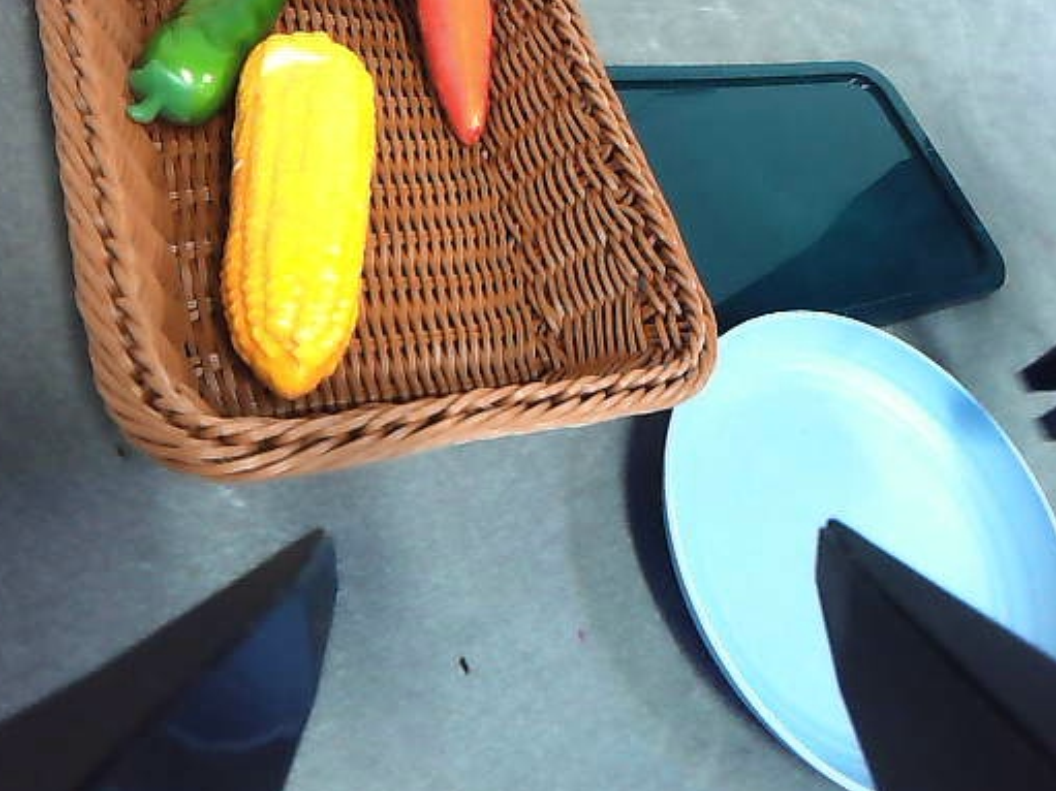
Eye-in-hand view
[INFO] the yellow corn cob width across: 4.2 cm
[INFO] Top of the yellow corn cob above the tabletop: 6.1 cm
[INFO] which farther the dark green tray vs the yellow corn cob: The dark green tray
